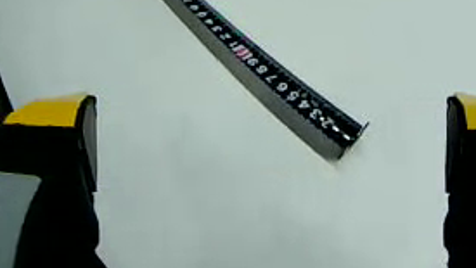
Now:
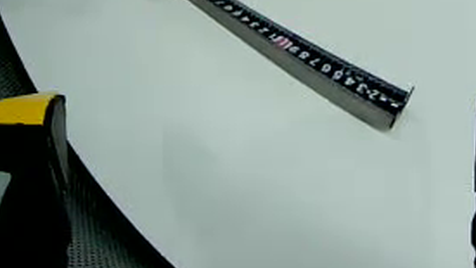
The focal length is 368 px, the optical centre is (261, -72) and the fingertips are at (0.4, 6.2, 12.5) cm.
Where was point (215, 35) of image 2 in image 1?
[177, 34]
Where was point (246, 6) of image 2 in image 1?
[211, 6]
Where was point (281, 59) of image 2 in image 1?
[238, 71]
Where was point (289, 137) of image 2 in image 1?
[235, 154]
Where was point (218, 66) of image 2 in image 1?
[175, 68]
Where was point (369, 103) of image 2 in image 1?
[320, 131]
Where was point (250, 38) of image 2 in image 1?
[210, 43]
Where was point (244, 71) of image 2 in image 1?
[201, 77]
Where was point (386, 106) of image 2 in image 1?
[338, 138]
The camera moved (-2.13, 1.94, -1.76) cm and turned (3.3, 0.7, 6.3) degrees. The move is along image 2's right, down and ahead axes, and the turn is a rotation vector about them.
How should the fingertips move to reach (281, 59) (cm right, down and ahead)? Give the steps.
Match in image 1: (238, 71)
Lens distortion: small
With the camera's turn undone = (238, 71) rotated by (-3.3, -0.7, -6.3) degrees = (250, 98)
Shift in y = 98 − 59 = 39 px
Pixels from centre = 98 − (-72) = 170 px
Depth = (focal length × move down − pixels from centre × move ahead) / shift = (368 × 1.94 − 170 × (-1.76)) / 39 = (713.92 − (-299.2)) / 39 = 1013.12 / 39 = 26.0 cm
Right of the camera ≈ 1.5 cm
Down from the camera ≈ 9.7 cm
Offset = (right, down, depth) − fingertips = (1.5, 9.7, 26.0) − (0.4, 6.2, 12.5) = (1.1, 3.5, 13.5) cm
Between the fingers? no
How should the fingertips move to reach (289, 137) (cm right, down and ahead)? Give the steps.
Match in image 1: (235, 154)
Lens distortion: too large to triangulate
Estimated depth ≈ 21.0 cm
Right of the camera ≈ 1.8 cm
Down from the camera ≈ 13.5 cm
Offset = (right, down, depth) − fingertips = (1.8, 13.5, 21.0) − (0.4, 6.2, 12.5) = (1.4, 7.3, 8.5) cm
Between the fingers? no
